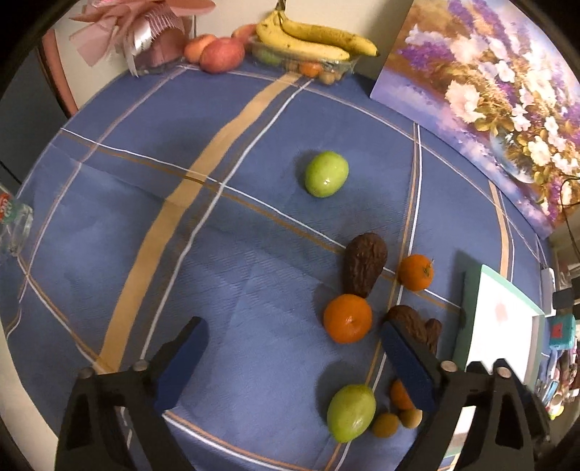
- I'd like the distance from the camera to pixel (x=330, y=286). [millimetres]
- approximately 189 millimetres
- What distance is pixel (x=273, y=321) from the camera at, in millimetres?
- approximately 173 millimetres
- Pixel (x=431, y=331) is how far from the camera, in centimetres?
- approximately 16.9 centimetres
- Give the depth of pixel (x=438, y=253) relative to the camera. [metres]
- approximately 0.219 metres
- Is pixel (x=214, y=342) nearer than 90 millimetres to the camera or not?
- no
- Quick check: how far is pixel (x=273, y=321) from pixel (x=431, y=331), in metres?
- approximately 0.145 metres
